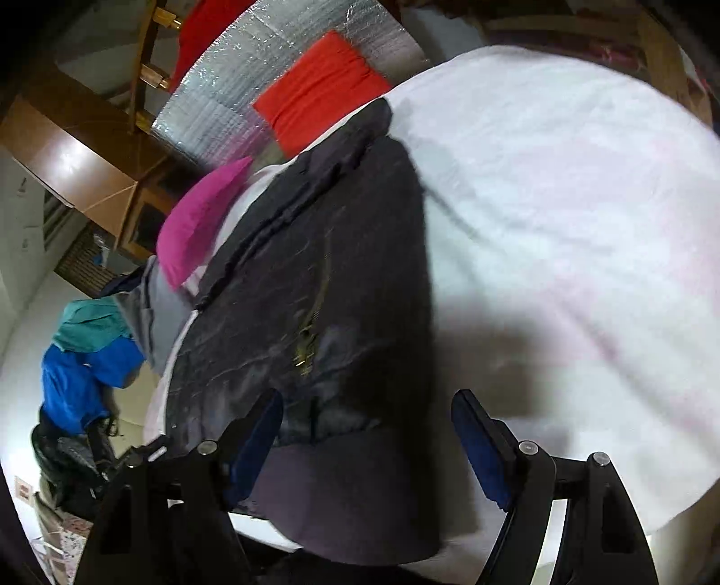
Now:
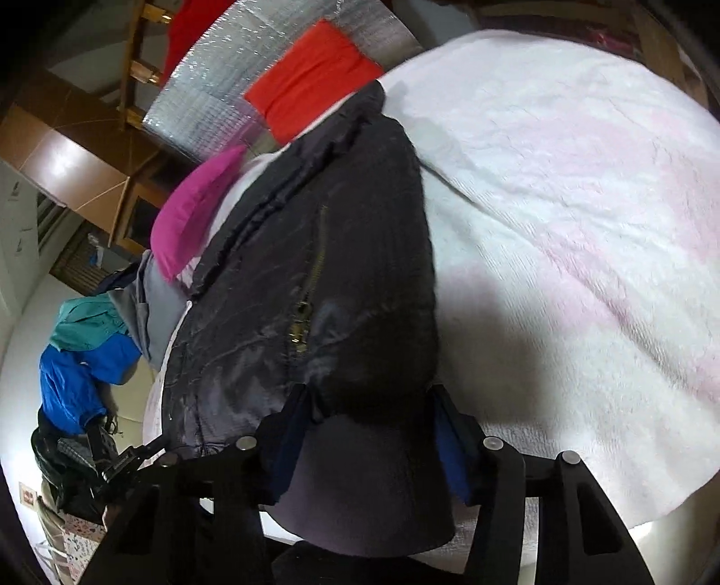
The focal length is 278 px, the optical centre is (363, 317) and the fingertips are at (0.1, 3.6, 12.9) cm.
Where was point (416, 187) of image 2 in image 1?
[418, 216]
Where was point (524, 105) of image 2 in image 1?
[527, 131]
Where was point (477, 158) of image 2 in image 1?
[479, 186]
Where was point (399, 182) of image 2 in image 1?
[402, 209]
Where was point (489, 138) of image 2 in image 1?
[492, 165]
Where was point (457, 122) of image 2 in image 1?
[461, 145]
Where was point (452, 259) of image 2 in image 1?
[451, 291]
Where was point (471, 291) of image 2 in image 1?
[468, 324]
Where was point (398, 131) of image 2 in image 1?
[403, 155]
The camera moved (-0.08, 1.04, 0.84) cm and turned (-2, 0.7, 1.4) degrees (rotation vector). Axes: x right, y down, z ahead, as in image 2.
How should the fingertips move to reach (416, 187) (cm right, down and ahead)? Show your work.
Same point in image 1: (418, 216)
Lens distortion: too large to triangulate
Estimated depth ≈ 16.7 cm
Right of the camera ≈ 3.5 cm
Down from the camera ≈ -8.6 cm
From the fingertips = (right, down, depth) − fingertips = (3.5, -8.6, 16.7) − (0.1, 3.6, 12.9) = (3.4, -12.2, 3.8) cm
Between the fingers? no
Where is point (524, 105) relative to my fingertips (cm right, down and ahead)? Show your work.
Same point in image 1: (527, 131)
Lens distortion: too large to triangulate
Estimated depth ≈ 14.9 cm
Right of the camera ≈ 13.3 cm
Down from the camera ≈ -17.4 cm
From the fingertips = (right, down, depth) − fingertips = (13.3, -17.4, 14.9) − (0.1, 3.6, 12.9) = (13.2, -21.0, 2.0) cm
Between the fingers? no
